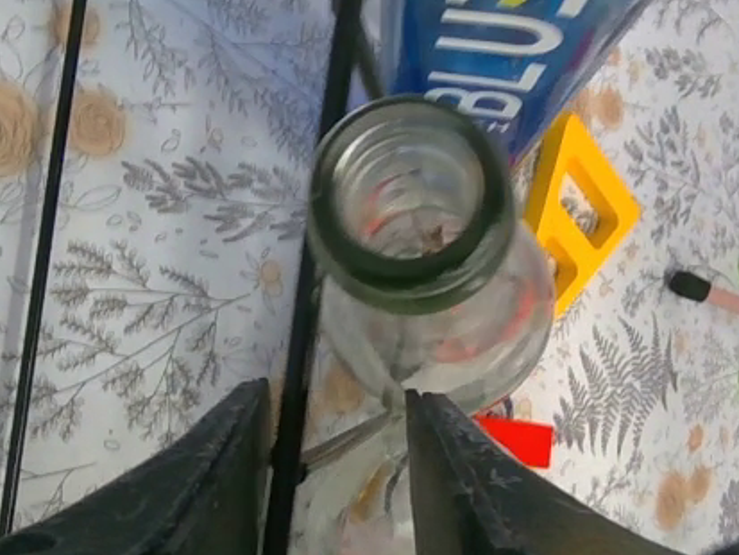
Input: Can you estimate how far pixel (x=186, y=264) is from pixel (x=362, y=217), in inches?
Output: 9.6 inches
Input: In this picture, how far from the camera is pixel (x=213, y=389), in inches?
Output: 13.8 inches
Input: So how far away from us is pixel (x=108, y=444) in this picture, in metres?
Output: 0.321 metres
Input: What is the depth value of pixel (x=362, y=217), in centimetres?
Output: 11.4 centimetres
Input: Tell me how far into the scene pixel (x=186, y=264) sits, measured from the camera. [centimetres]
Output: 34.3 centimetres
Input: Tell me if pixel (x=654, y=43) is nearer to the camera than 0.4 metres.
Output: No
